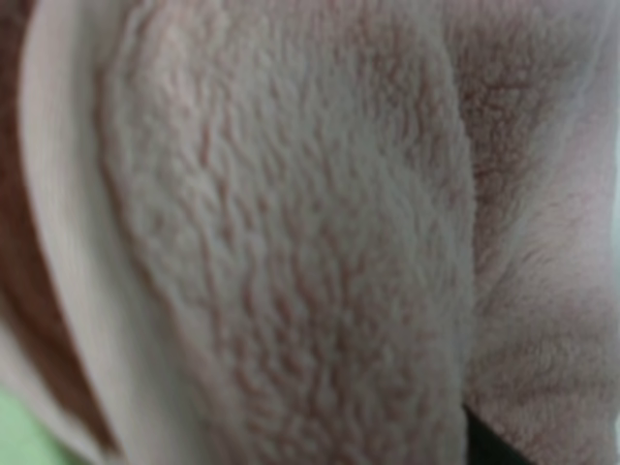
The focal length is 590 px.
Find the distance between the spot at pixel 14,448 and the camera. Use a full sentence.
The estimated depth of the spot at pixel 14,448 from the camera is 7.4 in.
